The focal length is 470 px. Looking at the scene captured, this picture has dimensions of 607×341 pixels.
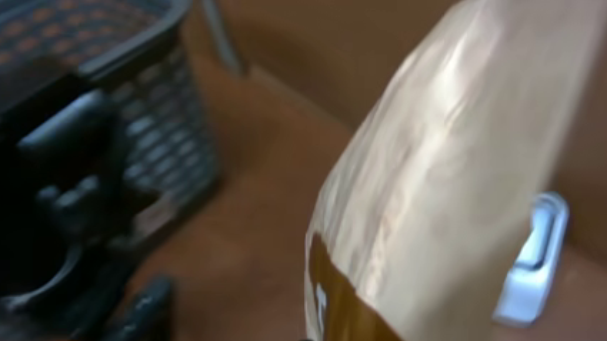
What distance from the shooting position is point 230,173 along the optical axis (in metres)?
0.734

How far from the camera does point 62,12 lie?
66.8 centimetres

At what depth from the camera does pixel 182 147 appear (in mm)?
582

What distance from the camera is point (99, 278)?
0.337m

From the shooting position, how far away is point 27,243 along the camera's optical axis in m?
0.287

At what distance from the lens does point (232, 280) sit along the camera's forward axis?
0.599 meters

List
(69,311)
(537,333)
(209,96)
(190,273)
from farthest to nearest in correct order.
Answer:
(209,96), (190,273), (537,333), (69,311)

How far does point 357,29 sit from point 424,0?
5.06 inches

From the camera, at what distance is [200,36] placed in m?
0.983

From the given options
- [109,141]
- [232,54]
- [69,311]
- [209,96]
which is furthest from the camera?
[232,54]

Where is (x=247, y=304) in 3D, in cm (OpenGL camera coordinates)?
(-6.7, -16.5, -56.9)

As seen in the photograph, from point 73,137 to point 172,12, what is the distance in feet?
0.870

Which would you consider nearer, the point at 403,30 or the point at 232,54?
the point at 403,30

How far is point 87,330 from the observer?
1.066ft

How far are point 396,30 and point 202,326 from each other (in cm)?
42.2

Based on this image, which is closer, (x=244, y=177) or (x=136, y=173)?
(x=136, y=173)

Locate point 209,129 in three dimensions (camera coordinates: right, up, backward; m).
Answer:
(-0.117, 0.051, -0.602)

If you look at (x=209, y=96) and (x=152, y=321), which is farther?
(x=209, y=96)

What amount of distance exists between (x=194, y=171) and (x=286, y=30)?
27.3 centimetres

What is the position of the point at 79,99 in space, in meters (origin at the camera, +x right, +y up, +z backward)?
(-0.133, 0.042, -0.292)

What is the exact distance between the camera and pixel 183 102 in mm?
551

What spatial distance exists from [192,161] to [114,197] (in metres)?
0.275

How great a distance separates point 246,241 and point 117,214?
11.86 inches
